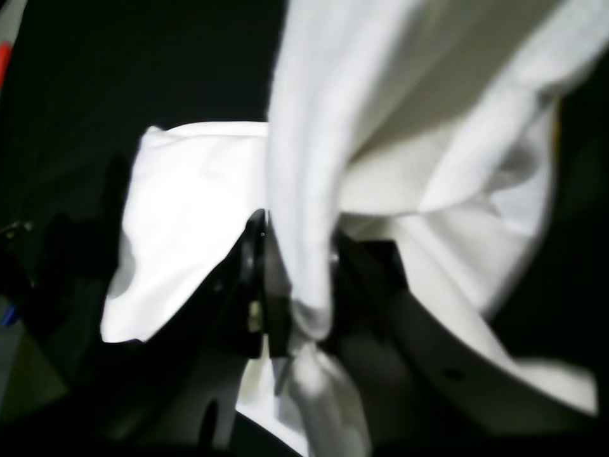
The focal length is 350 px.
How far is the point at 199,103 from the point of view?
0.949 ft

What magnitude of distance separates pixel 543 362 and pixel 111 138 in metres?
0.399

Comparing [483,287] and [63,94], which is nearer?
[483,287]

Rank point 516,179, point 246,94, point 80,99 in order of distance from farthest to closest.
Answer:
point 80,99, point 246,94, point 516,179

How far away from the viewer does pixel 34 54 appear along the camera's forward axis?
1.630 ft

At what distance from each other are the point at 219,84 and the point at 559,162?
236 millimetres

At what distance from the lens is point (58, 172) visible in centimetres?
41.9

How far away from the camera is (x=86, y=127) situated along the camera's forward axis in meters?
0.390

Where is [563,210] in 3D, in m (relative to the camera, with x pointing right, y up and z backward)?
(0.113, 0.008, -0.153)

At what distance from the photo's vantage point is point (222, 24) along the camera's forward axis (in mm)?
284

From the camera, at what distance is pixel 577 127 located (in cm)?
14.8

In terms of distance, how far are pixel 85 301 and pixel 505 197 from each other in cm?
39.3

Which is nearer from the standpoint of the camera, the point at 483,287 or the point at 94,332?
the point at 483,287

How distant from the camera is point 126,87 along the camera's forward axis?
1.150ft

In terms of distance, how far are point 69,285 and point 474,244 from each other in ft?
1.354

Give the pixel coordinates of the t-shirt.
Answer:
[400,126]

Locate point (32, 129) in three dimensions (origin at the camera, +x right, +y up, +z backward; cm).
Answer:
(-37.9, 13.8, -47.4)

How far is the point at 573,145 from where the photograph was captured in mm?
149
